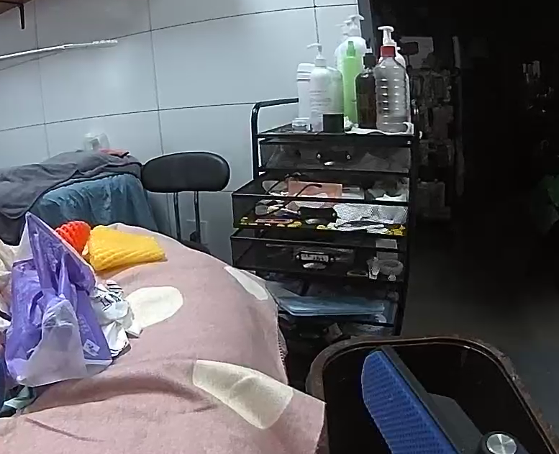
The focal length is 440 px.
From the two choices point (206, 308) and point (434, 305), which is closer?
point (206, 308)

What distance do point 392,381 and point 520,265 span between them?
2714mm

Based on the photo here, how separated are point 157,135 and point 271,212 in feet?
2.830

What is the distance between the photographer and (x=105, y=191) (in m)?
1.237

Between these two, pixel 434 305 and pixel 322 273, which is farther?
pixel 434 305

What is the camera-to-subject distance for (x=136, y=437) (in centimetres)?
22.8

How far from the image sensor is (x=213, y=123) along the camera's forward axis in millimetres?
1476

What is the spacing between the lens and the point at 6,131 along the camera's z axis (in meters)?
1.779

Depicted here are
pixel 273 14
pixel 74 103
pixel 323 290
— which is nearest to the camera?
pixel 323 290

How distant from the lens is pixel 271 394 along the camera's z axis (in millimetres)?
276

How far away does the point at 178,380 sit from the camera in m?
0.268

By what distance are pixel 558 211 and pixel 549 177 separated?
179mm

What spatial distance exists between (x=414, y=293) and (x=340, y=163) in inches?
56.60

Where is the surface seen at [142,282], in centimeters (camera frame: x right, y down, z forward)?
(-14.1, 5.8, 44.2)

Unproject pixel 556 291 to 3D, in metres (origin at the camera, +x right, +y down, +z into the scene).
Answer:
(1.528, 0.329, 2.044)

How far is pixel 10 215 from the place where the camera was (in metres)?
0.971

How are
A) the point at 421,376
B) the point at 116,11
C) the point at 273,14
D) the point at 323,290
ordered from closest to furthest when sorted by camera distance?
the point at 421,376, the point at 323,290, the point at 273,14, the point at 116,11

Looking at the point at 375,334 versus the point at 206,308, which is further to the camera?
the point at 375,334

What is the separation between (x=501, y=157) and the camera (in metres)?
3.074

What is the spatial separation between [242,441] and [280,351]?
0.229m

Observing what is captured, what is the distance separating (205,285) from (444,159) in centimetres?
310.0

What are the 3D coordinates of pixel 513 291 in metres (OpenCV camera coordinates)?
(1.249, 0.322, 2.086)

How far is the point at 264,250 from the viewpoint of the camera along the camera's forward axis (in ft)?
2.750
